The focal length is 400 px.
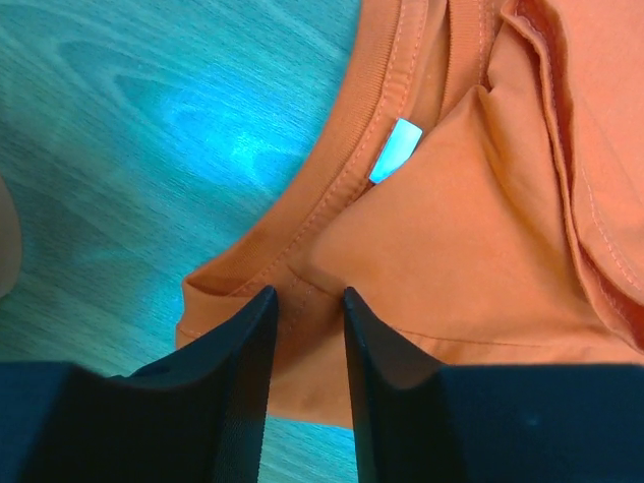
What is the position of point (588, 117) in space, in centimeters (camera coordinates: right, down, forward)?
(11.8, -5.5, 17.4)

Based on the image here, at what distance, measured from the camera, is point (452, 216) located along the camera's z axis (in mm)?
169

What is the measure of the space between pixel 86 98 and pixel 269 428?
16.3 centimetres

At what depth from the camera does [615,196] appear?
7.05 inches

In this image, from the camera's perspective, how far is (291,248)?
15.9cm

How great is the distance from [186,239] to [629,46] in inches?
8.35

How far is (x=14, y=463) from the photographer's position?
29mm

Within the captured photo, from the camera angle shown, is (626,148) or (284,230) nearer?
(284,230)

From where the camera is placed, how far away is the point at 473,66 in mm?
164

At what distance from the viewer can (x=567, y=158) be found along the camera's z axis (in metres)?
0.158

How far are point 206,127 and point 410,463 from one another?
0.154 meters

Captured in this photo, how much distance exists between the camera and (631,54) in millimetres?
176

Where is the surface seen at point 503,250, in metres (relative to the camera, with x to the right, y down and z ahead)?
(0.079, 0.004, 0.173)

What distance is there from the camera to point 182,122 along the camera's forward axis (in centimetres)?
16.5

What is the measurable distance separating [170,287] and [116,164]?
0.056 meters

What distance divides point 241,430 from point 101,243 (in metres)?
0.121

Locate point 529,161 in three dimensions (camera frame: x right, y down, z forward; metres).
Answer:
(0.083, -0.032, 0.158)

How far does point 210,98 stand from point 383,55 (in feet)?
0.236

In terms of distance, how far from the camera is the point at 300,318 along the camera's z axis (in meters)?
0.163

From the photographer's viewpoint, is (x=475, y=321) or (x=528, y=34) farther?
(x=475, y=321)
